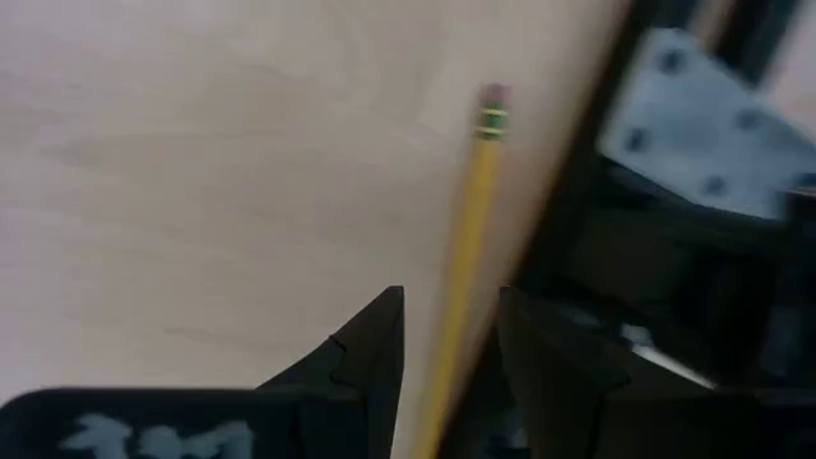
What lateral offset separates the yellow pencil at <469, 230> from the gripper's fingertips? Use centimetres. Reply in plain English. About 1.4 cm right, I think.
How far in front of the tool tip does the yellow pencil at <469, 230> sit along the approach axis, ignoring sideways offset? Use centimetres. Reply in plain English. Still 6.3 cm.
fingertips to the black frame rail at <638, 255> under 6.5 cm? No.
